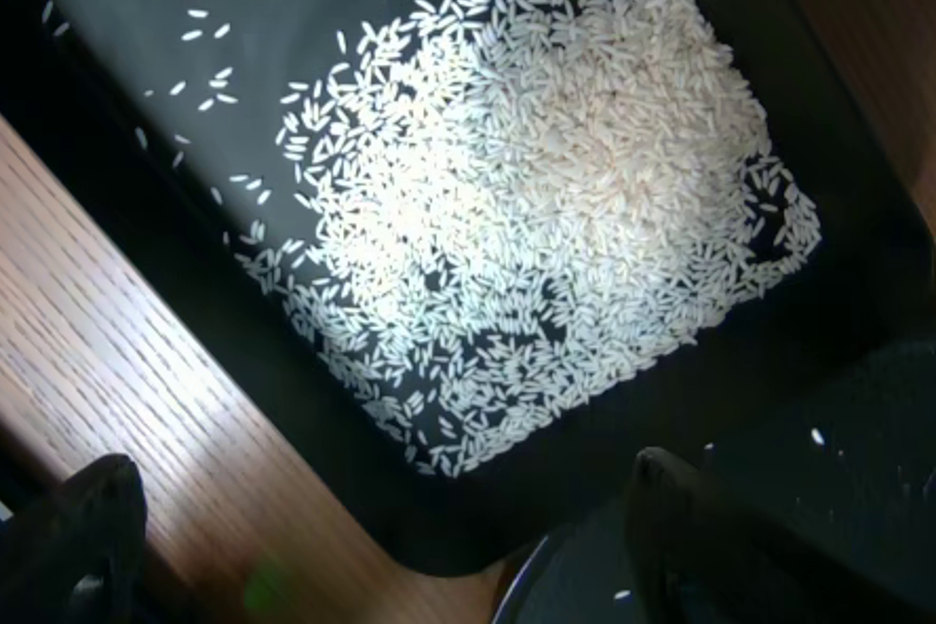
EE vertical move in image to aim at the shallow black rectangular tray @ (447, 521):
down
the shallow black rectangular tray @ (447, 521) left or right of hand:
right
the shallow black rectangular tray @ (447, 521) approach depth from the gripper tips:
4.2 in
